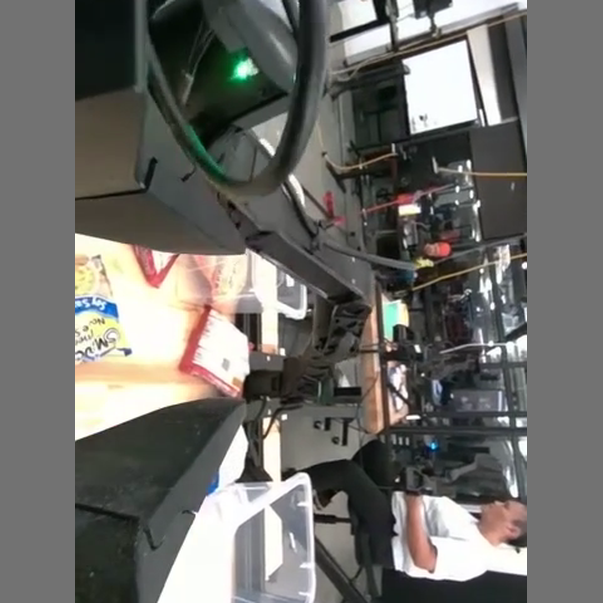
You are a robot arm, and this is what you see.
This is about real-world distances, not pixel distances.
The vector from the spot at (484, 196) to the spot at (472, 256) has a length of 68 centimeters.
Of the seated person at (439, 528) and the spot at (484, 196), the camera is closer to the seated person at (439, 528).
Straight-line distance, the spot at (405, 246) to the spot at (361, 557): 265 centimeters.
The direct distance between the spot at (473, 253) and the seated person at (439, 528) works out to 324 centimeters.
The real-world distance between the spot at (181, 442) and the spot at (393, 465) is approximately 231 centimeters.
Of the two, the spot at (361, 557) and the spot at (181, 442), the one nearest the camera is the spot at (181, 442).
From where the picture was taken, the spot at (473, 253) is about 444 centimeters away.
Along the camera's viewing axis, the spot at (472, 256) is 445 centimeters out.
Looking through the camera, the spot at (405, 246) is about 391 centimeters away.
